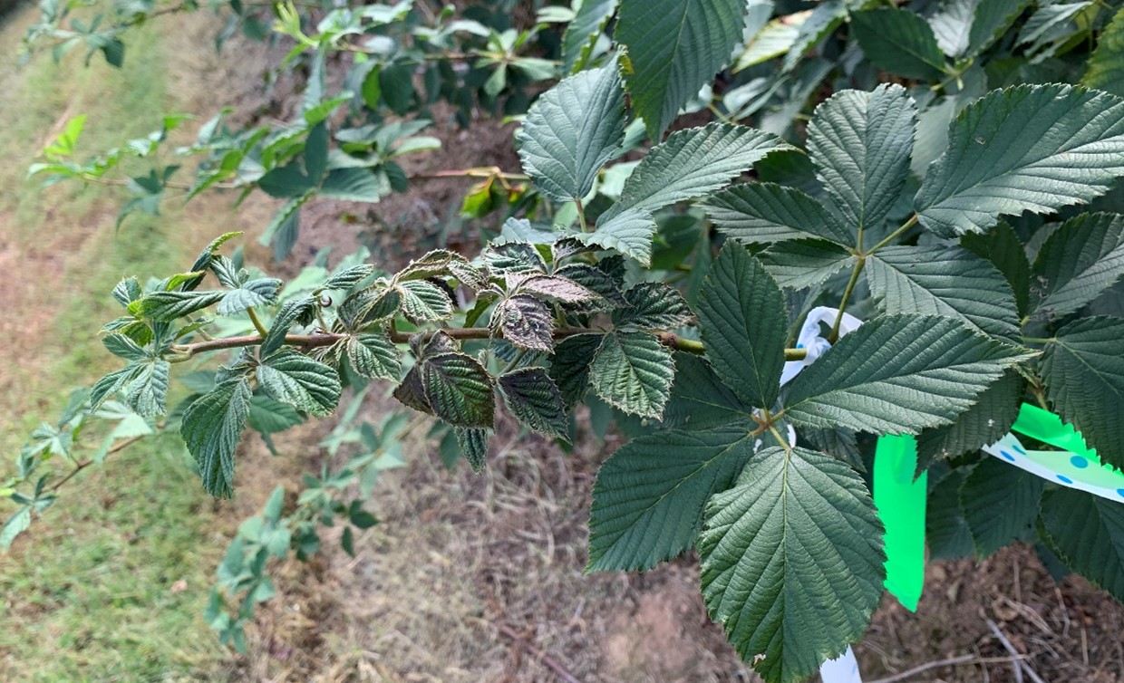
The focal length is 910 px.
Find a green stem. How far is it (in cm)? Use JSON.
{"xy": [450, 331], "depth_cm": 39.3}
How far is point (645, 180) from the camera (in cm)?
43.2
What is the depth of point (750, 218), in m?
0.442
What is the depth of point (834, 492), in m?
0.368
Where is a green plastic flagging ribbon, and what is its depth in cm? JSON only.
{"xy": [902, 515], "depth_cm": 48.0}
